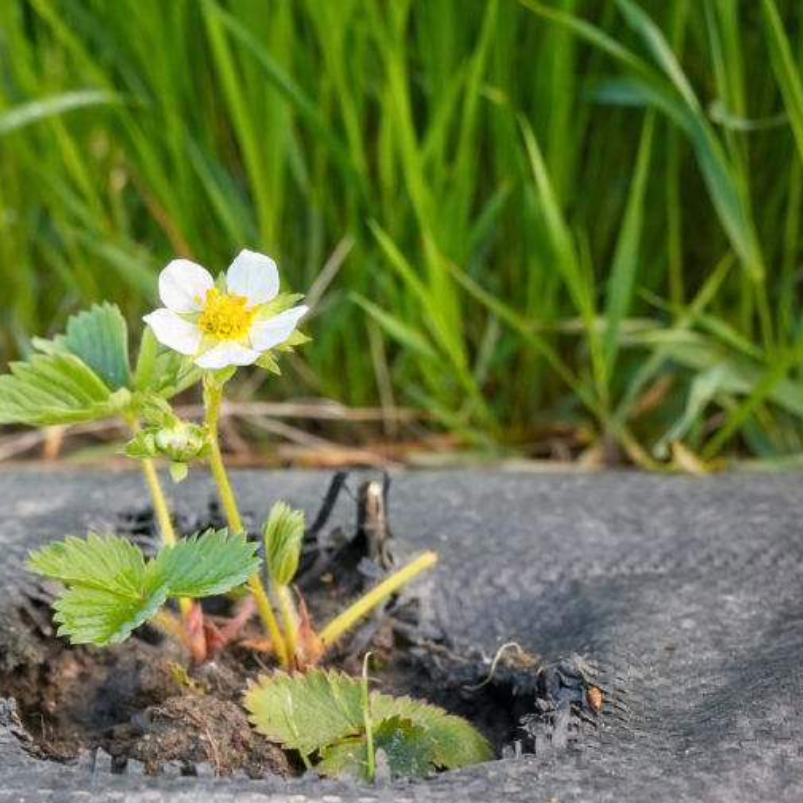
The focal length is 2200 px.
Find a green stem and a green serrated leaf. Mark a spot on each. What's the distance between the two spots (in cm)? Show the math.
Green stem: pixel (236, 523), depth ≈ 38.2 cm
Green serrated leaf: pixel (50, 393), depth ≈ 37.7 cm
Gap in the image plane ≈ 3.9 cm
Depth gap = 38.2 - 37.7 = 0.5 cm
Distance = √(gap in the image plane² + depth gap²) = √(3.9² + 0.5²) = 3.9 cm
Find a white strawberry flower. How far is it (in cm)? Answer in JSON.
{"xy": [223, 312], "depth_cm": 36.2}
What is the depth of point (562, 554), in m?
0.447
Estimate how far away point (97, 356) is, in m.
0.388
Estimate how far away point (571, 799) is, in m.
0.347
